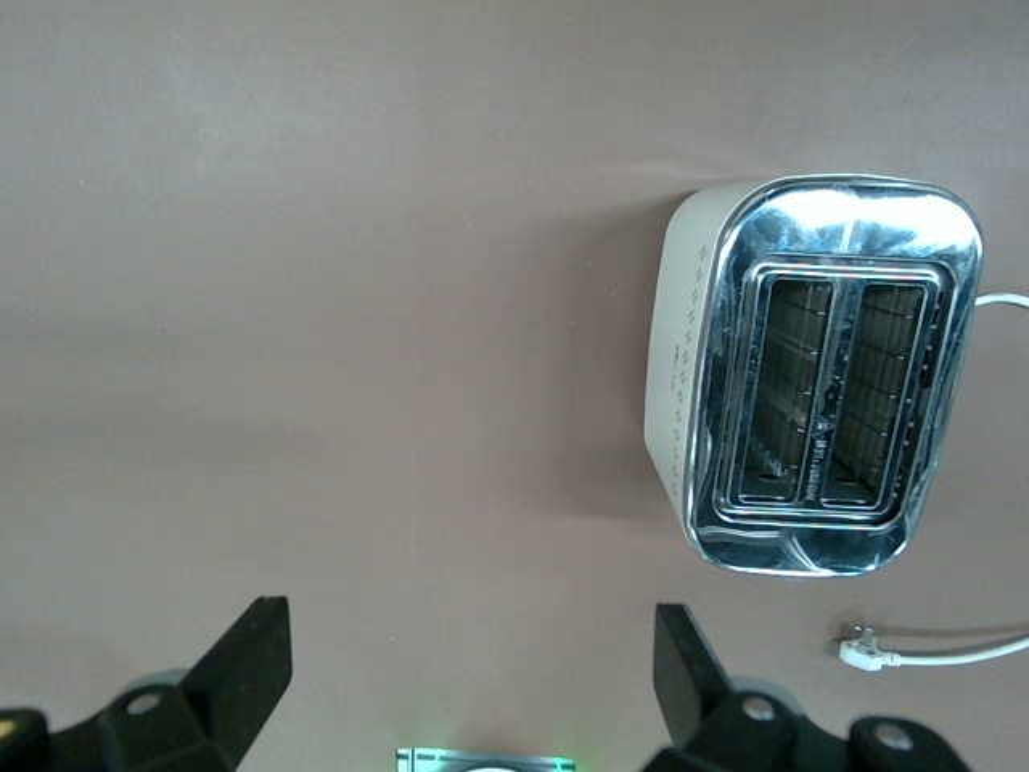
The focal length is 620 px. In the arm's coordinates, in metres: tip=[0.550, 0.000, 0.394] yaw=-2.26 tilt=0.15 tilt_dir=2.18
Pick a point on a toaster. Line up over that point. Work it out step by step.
Toaster: at (815, 298)
Going straight down, the gripper lands at: (518, 341)
Offset right in the image ≈ 0.181 m
Offset up in the image ≈ 0.056 m
Image right, in the arm's axes = (cos(yaw), sin(yaw)) = (cos(-2.26), sin(-2.26)) = (-0.636, -0.772)
Image up, in the arm's axes = (-sin(yaw), cos(yaw)) = (0.772, -0.636)
Move = offset right · image right + offset up · image up = 0.181 · (-0.636, -0.772) + 0.056 · (0.772, -0.636) = (-0.072, -0.175) m
Target = tip + move = (0.550, 0.000) + (-0.072, -0.175) = (0.478, -0.175) m
Distance to move = √((-0.072)² + (-0.175)²) = 0.189 m
Already lined up (within 0.02 m)? 0.189 ≥ 0.02, so no
